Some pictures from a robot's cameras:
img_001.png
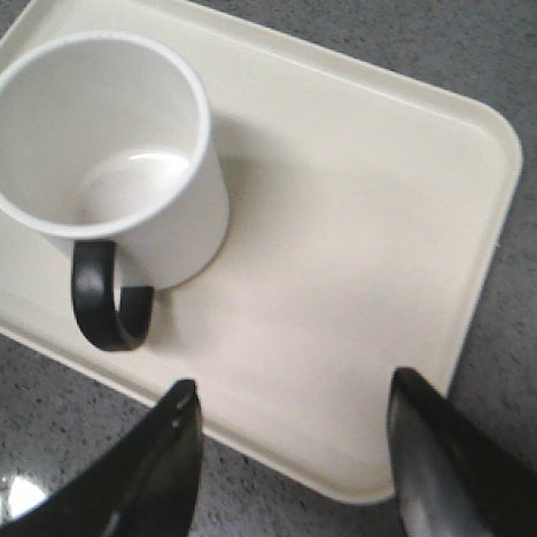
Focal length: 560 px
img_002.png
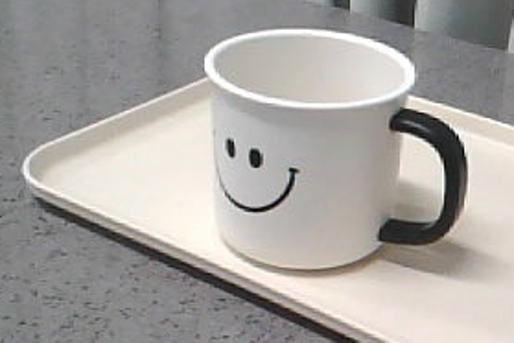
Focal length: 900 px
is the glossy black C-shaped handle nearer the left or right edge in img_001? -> Left.
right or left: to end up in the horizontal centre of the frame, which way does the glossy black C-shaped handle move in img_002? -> Left.
